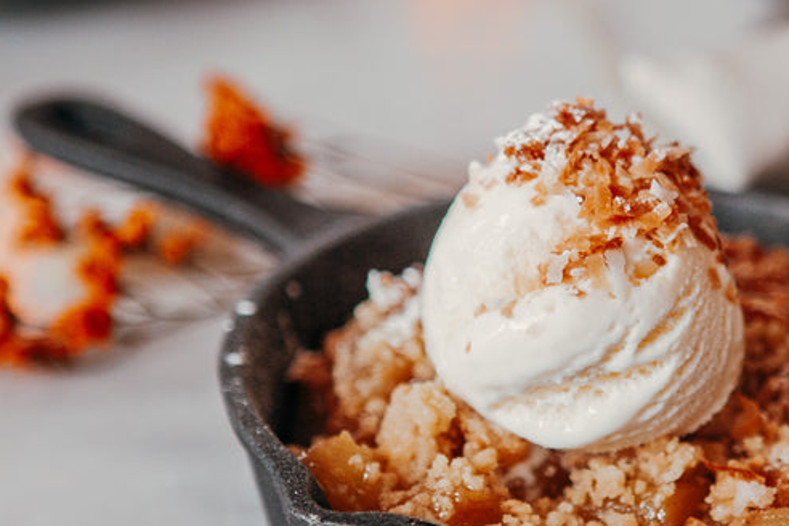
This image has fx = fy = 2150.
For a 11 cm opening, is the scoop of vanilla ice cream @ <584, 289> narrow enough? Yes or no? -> yes
